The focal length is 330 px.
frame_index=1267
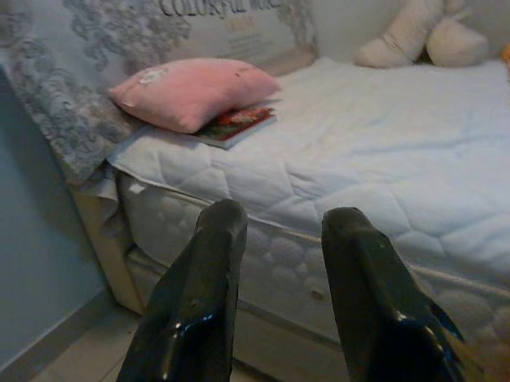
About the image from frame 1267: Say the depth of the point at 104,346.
approx. 90.5 cm
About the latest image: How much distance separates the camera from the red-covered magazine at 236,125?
approx. 70.2 cm
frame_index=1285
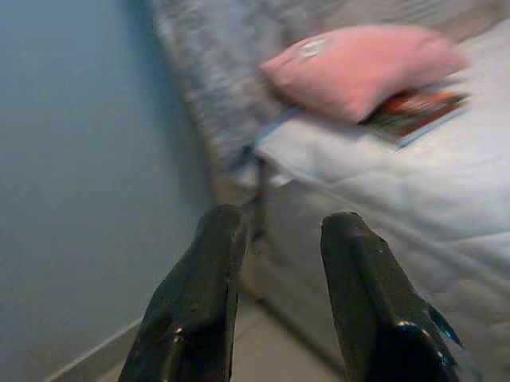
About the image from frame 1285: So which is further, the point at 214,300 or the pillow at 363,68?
the pillow at 363,68
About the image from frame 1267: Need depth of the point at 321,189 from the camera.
approx. 52.4 cm
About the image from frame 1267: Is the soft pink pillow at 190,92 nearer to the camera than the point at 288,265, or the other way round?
the point at 288,265
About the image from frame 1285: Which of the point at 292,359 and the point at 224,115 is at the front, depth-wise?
the point at 224,115
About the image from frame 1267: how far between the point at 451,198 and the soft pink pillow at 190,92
approx. 51.8 cm
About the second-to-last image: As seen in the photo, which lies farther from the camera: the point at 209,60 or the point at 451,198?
the point at 209,60
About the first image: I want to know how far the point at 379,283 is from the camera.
approx. 6.3 cm
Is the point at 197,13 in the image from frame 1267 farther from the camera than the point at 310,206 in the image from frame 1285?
yes
